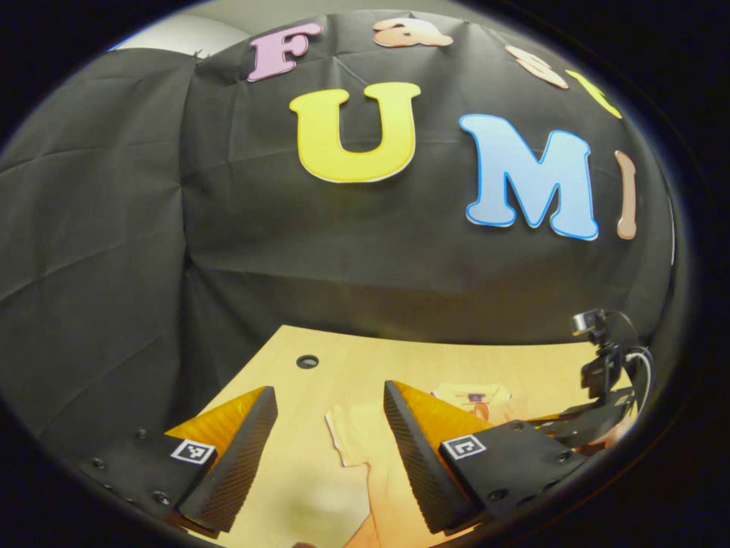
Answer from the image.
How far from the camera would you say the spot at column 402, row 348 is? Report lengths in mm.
628 millimeters

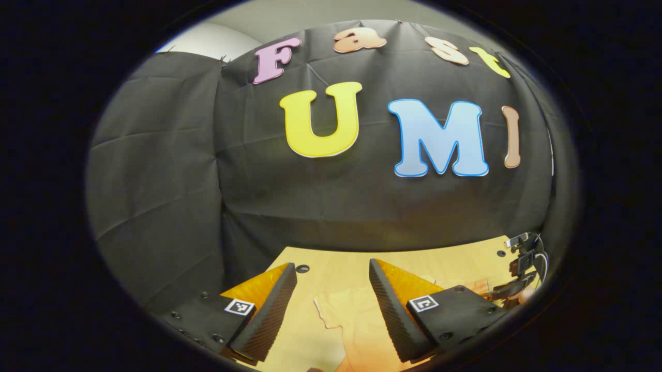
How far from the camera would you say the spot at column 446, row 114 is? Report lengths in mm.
489 millimeters

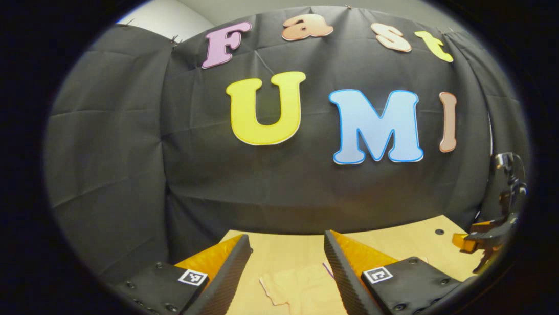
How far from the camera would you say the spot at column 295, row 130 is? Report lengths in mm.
674 millimeters

